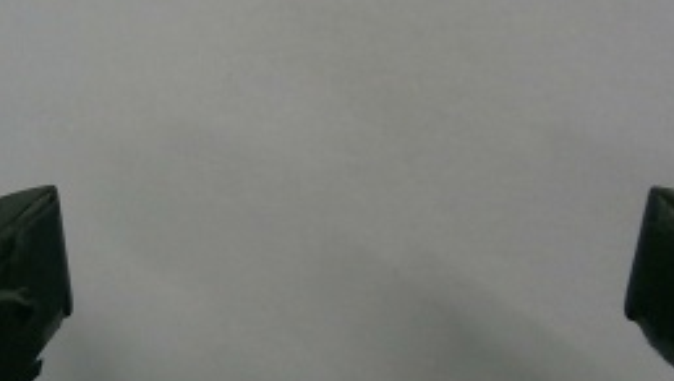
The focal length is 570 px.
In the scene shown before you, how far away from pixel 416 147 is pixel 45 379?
11.1 cm

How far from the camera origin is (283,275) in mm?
143

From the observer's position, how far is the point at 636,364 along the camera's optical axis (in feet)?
0.443

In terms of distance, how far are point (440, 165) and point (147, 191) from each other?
0.078 meters

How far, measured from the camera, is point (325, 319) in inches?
5.48

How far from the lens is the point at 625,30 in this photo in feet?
0.533

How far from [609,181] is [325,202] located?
0.237 ft

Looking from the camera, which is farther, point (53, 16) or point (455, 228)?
point (53, 16)

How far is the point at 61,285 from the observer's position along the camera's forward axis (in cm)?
8.5

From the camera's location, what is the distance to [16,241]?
0.072 m

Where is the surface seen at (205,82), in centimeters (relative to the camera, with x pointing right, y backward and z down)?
(-3.8, -16.0, -3.1)

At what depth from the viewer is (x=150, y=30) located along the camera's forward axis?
16.6cm

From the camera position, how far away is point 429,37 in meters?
0.163

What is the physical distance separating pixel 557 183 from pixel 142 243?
4.26 inches

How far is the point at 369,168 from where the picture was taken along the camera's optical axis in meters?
0.151

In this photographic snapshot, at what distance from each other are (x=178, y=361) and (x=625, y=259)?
4.37 inches

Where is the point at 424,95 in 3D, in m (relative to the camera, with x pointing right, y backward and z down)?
(0.024, -0.157, -0.026)

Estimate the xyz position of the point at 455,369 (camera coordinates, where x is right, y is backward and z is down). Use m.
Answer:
(0.027, -0.135, 0.042)

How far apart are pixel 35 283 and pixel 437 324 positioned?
9.2 centimetres

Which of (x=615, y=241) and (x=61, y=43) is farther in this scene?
(x=61, y=43)
